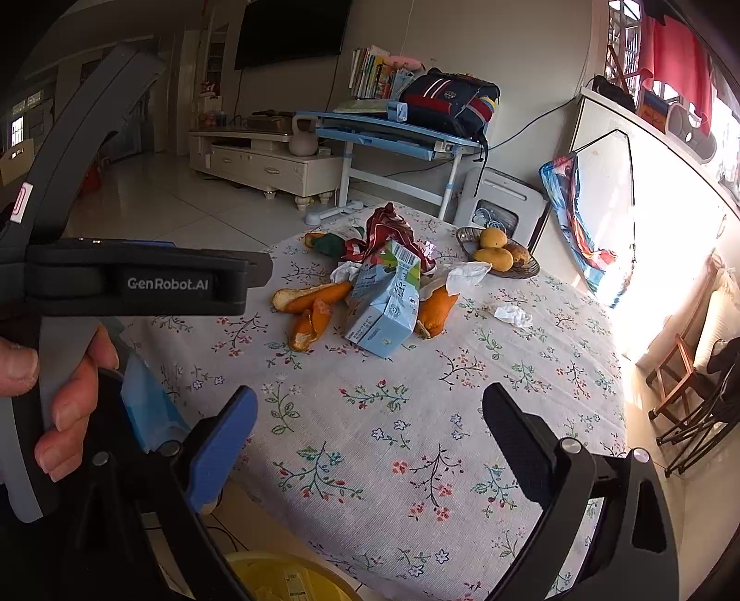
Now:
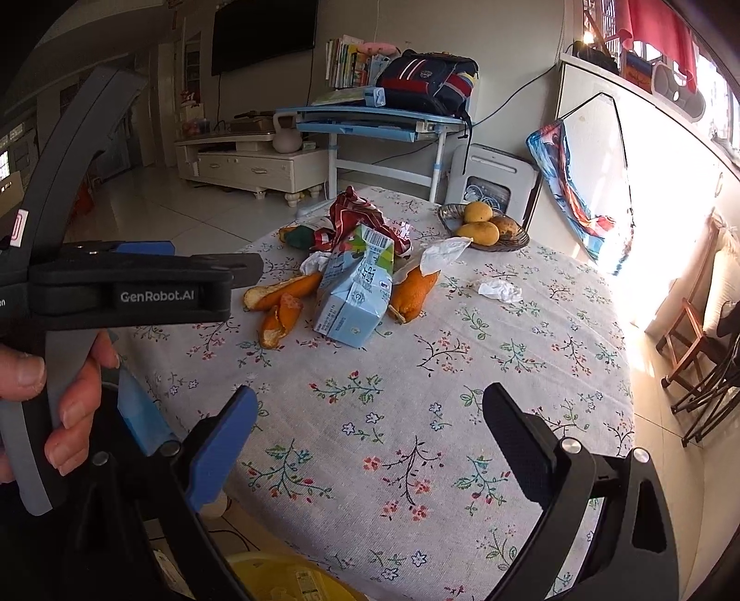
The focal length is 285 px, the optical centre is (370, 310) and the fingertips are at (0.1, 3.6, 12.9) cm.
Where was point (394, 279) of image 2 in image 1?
[420, 296]
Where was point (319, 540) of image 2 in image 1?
[349, 539]
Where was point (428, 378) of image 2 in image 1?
[449, 391]
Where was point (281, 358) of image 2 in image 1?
[310, 362]
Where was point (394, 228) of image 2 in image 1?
[421, 247]
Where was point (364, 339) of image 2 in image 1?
[392, 350]
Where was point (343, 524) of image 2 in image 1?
[374, 524]
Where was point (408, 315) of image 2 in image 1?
[432, 331]
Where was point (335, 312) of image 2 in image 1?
[370, 323]
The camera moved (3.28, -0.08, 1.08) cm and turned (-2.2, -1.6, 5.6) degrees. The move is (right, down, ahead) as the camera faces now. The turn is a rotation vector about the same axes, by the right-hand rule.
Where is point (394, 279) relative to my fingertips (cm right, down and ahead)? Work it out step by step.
Match in image 1: (420, 296)
Lens distortion: small
Without the rotation = (420, 296) rotated by (2.2, 1.6, -5.6) degrees = (426, 280)
Disparity in x = 426 - 394 = 32 px
Pixels from centre = 426 - 370 = 56 px
Depth = (focal length * move right - pixels from centre * move ahead) / disparity = (285 * 3.28 - 56 * 1.08) / 32 = (934.8 - 60.48) / 32 = 874.32 / 32 = 27.3 cm
Right of the camera = (x - centre x) * depth / focal length = (394 - 370) * 27.3 / 285 = 2.3 cm
Down from the camera = (y - centre y) * depth / focal length = (279 - 310) * 27.3 / 285 = -3.0 cm
From the fingertips = (right, down, depth) - fingertips = (2.3, -3.0, 27.3) - (0.1, 3.6, 12.9) = (2.2, -6.6, 14.4) cm
Between the fingers? no
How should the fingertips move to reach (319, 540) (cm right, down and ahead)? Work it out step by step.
Match in image 1: (349, 539)
Lens distortion: too large to triangulate
Depth by eye: about 11.9 cm
Right of the camera: about -2.9 cm
Down from the camera: about 12.9 cm
From the fingertips = (right, down, depth) - fingertips = (-2.9, 12.9, 11.9) - (0.1, 3.6, 12.9) = (-3.0, 9.3, -1.0) cm
Between the fingers? no
